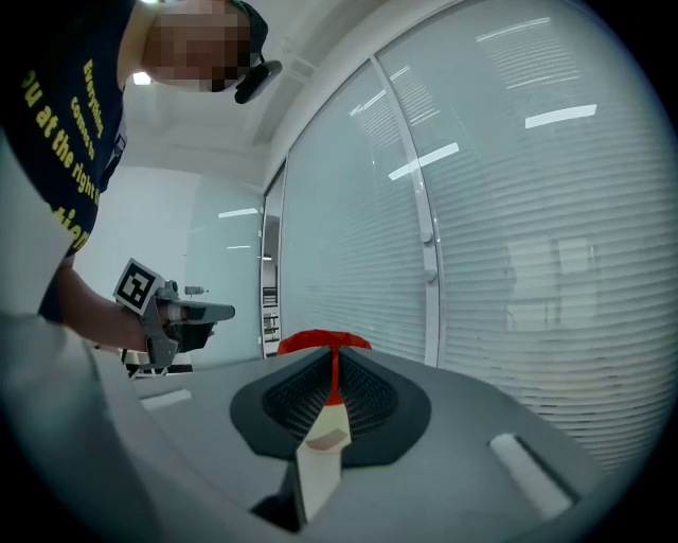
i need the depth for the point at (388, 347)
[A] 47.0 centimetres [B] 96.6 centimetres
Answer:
[A] 47.0 centimetres
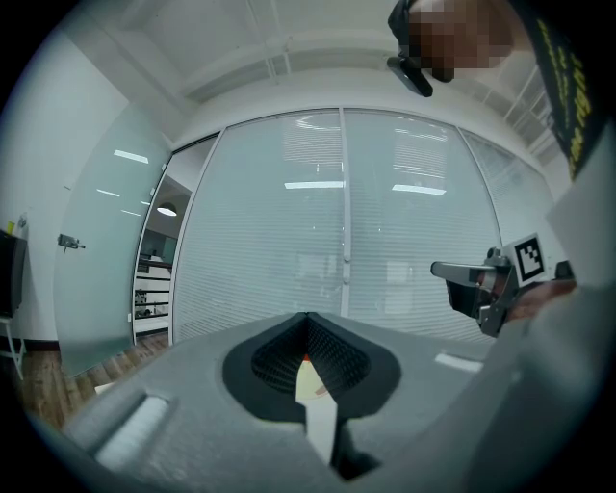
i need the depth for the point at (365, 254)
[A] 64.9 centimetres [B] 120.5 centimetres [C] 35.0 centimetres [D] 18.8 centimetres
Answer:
[A] 64.9 centimetres
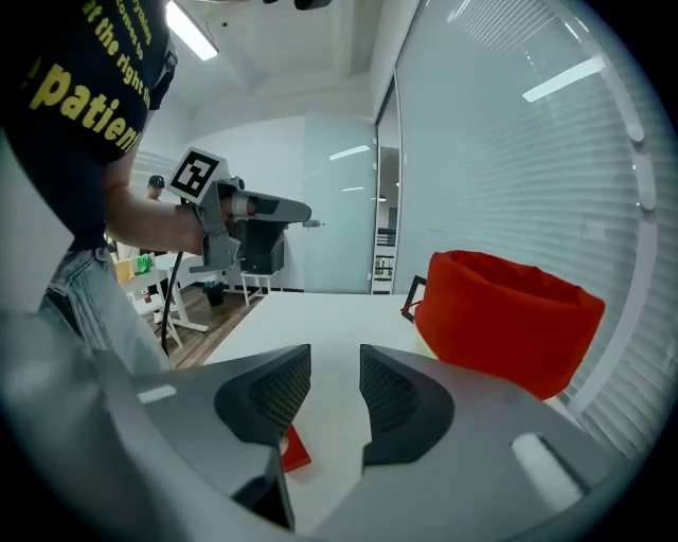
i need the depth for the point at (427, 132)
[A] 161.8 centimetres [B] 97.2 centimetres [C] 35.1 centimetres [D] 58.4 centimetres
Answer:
[D] 58.4 centimetres
